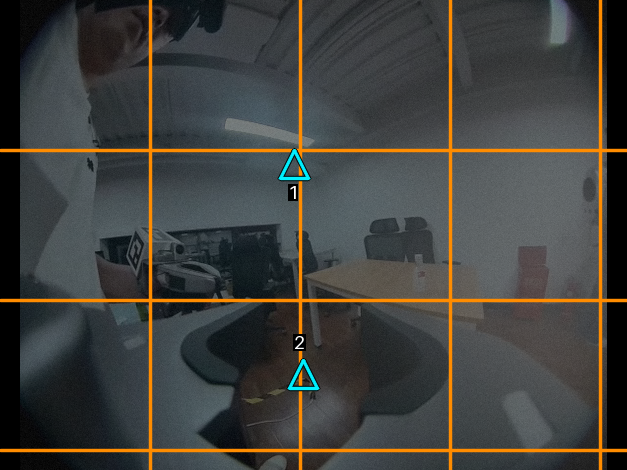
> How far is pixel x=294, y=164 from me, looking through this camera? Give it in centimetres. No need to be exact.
217 centimetres
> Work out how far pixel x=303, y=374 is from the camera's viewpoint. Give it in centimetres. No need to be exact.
72 centimetres
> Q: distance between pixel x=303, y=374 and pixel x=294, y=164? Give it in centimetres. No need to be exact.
246 centimetres
